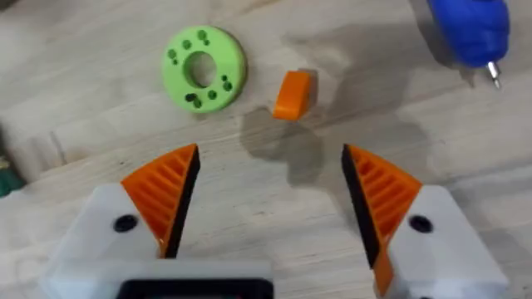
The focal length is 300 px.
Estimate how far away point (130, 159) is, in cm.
36.9
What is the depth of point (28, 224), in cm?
41.7
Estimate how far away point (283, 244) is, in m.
0.348
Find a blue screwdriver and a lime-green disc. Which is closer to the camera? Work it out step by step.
Blue screwdriver: at (471, 20), depth ≈ 24.0 cm
Lime-green disc: at (200, 40), depth ≈ 31.0 cm
Depths: 24.0 < 31.0
Closer: blue screwdriver
